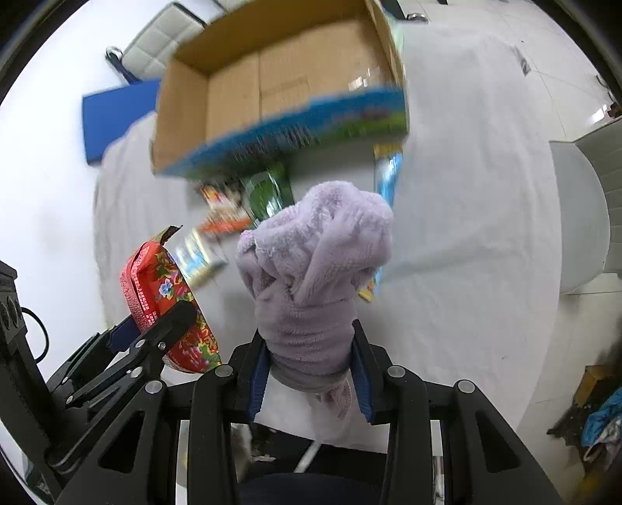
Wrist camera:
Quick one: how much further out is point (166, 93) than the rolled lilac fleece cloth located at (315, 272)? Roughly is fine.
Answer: 18 centimeters.
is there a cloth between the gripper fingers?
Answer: yes, a fuzzy one
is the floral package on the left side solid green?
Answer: no, it's mostly red
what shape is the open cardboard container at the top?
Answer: rectangular box
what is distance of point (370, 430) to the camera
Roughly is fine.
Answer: 30 centimeters.
